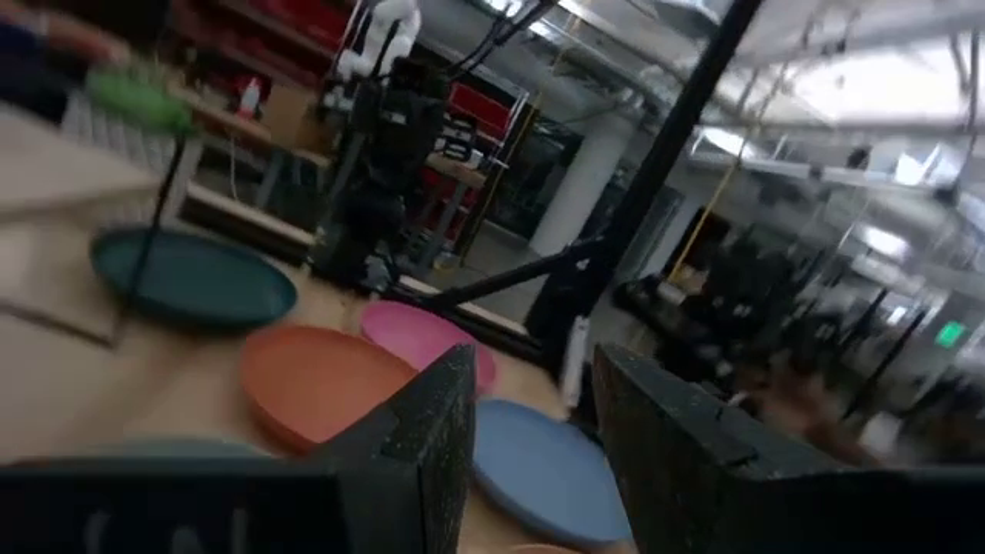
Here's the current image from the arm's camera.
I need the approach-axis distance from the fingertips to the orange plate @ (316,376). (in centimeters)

33.8

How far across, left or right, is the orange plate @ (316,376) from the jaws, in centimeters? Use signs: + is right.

-19.1

